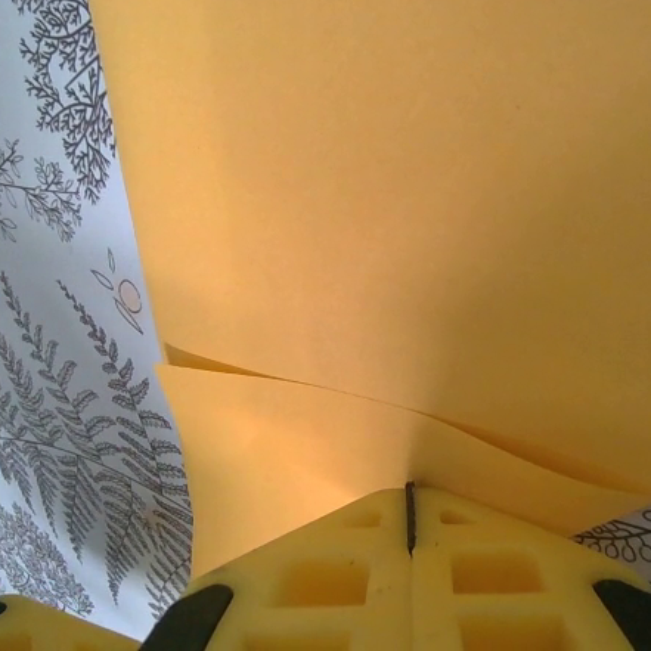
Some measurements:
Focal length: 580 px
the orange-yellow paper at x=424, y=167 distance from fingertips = 0.055 m
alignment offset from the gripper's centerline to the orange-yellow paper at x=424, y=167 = right by 0.001 m; up by 0.055 m
